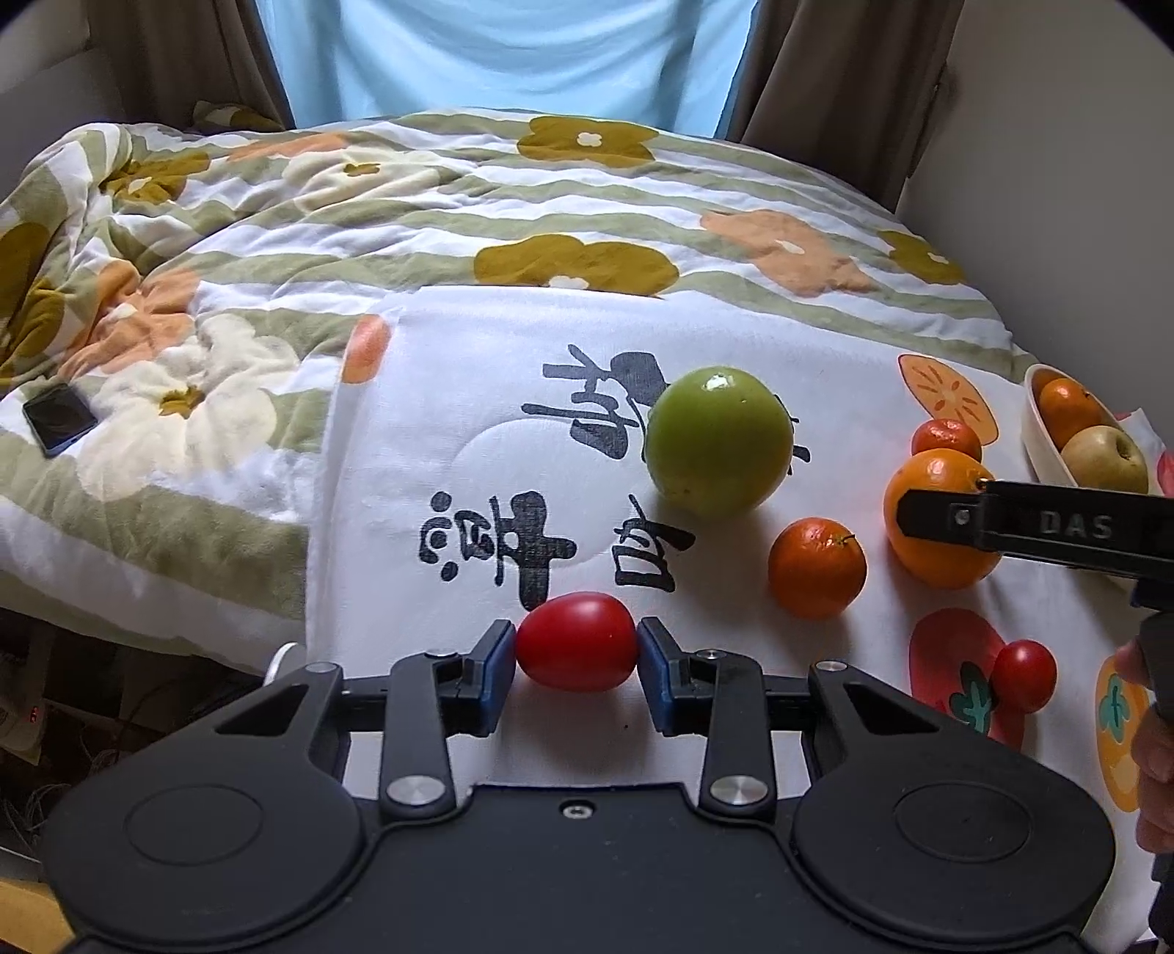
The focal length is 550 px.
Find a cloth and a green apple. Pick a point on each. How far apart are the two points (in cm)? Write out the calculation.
Cloth: pixel (462, 435), depth ≈ 21.7 cm
Green apple: pixel (719, 442), depth ≈ 17.9 cm
Offset in the image plane ≈ 9.4 cm
Depth offset = 21.7 - 17.9 = 3.8 cm
Straight-line distance = sqrt(offset in the image plane^2 + depth offset^2) = sqrt(9.4^2 + 3.8^2) = 10.1 cm
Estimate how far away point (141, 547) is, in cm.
35.6
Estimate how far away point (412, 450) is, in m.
0.208
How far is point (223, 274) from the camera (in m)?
0.583
